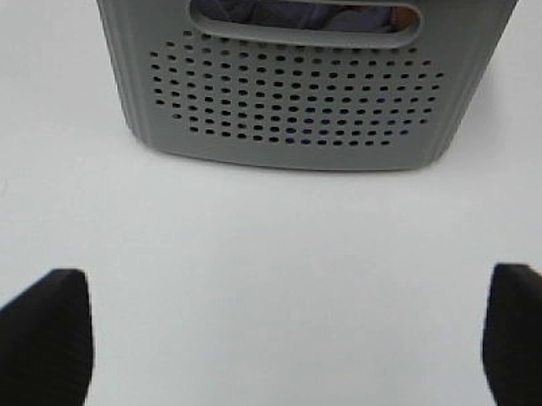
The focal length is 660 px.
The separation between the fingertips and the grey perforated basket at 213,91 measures 11.1 in.
